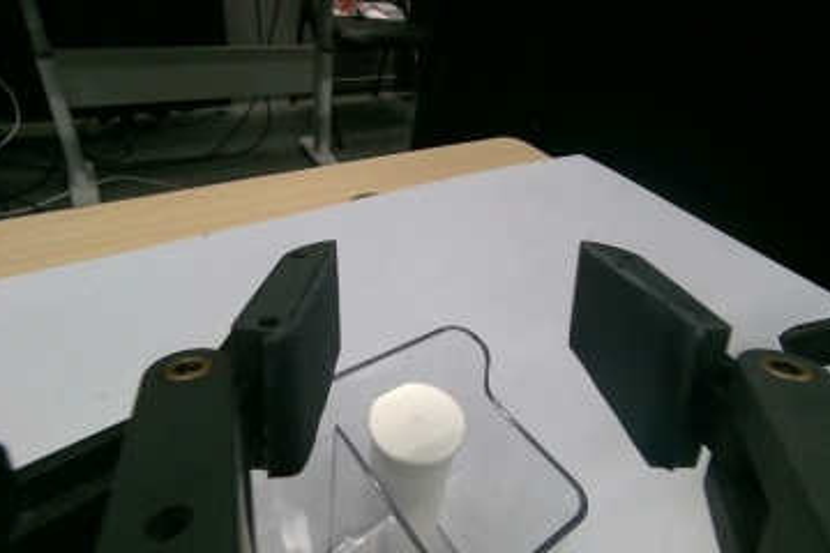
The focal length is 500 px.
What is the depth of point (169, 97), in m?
1.500
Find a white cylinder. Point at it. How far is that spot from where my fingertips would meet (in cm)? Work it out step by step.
Where the fingertips would meet: at (467, 310), depth ≈ 11.4 cm
White cylinder: at (416, 413), depth ≈ 13.6 cm
Ahead = object depth - fingertip depth = 13.6 - 11.4 = 2.2 cm
Right of the fingertips ≈ -1.2 cm
Down from the fingertips ≈ 3.0 cm
Distance = √(ahead² + right² + down²) = √(2.2² + (-1.2)² + 3.0²) = 3.9 cm
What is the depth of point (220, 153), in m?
1.767
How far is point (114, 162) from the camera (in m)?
1.616
